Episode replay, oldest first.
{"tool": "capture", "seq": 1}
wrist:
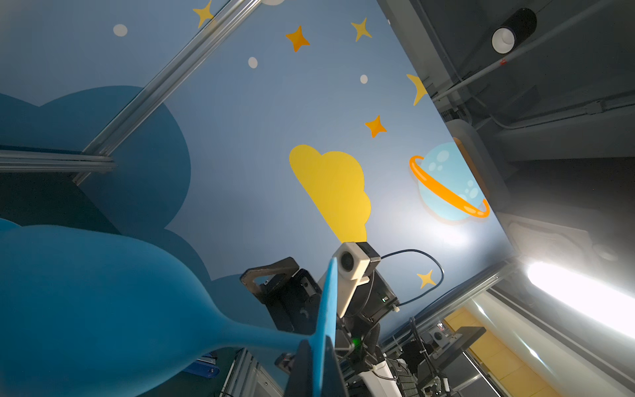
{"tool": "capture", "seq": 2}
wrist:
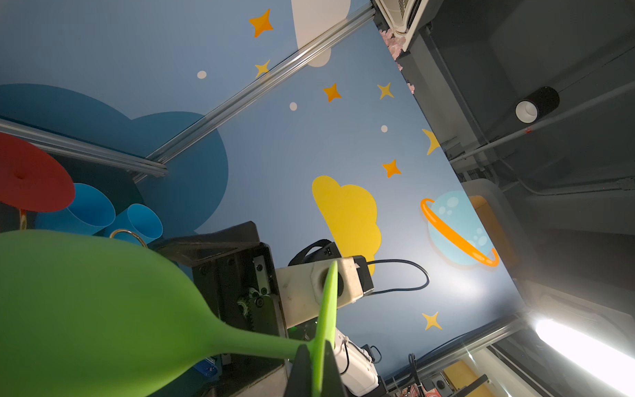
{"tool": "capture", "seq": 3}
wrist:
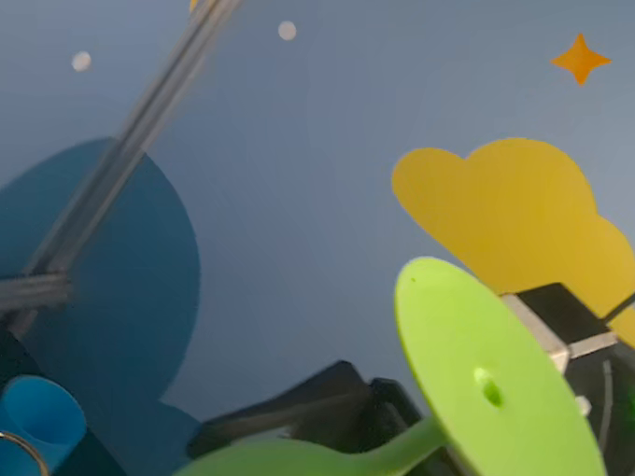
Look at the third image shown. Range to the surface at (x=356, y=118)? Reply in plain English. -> Approximately 32.5 inches.
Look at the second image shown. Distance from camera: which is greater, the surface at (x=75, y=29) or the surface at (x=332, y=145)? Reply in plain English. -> The surface at (x=332, y=145) is further away.
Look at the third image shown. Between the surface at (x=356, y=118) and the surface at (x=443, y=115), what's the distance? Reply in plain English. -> It's about 4.5 inches.
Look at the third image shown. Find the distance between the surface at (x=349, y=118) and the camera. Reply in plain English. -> Its depth is about 32.6 inches.
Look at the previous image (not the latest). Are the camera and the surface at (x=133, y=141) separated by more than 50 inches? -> no
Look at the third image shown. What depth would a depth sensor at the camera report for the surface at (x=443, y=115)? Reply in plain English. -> Its depth is about 31.3 inches.
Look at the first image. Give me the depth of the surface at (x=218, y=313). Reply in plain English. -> The surface at (x=218, y=313) sits about 4.5 inches away.
